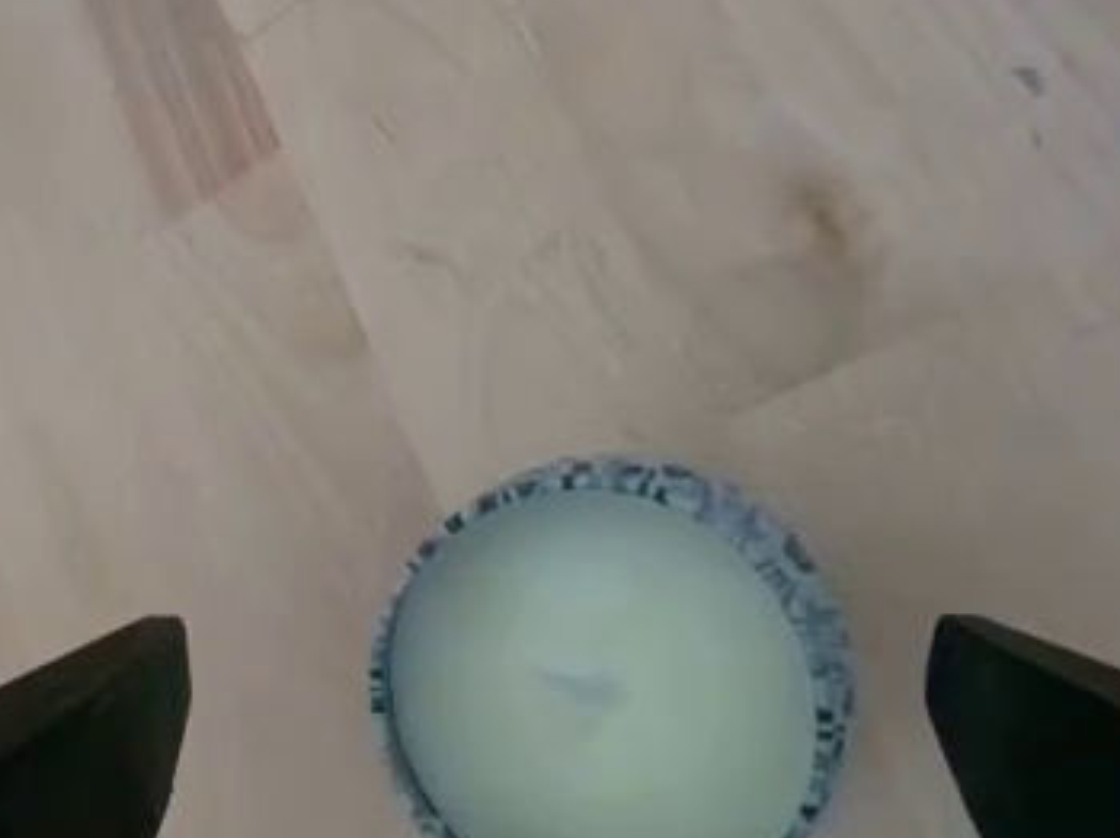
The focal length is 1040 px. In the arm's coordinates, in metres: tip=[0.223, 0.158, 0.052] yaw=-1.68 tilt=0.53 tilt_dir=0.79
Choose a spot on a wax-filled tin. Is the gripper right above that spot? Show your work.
Wax-filled tin: pixel (616, 692)
Spot straight below the gripper: (617, 622)
Gap right in the image ≈ 0.000 m
Gap up in the image ≈ -0.009 m
Image right, in the arm's axes = (cos(yaw), sin(yaw)) = (cos(-1.68), sin(-1.68)) = (-0.109, -0.994)
Image up, in the arm's axes = (-sin(yaw), cos(yaw)) = (0.994, -0.109)
Move = gap right · image right + gap up · image up = 0.000 · (-0.109, -0.994) + (-0.009) · (0.994, -0.109) = (-0.009, 0.001) m
New position = tip + move = (0.223, 0.158) + (-0.009, 0.001) = (0.214, 0.159) m
Length of the move = √((-0.009)² + 0.001²) = 0.009 m
Lined up (within 0.02 m)? 0.009 < 0.02, so yes
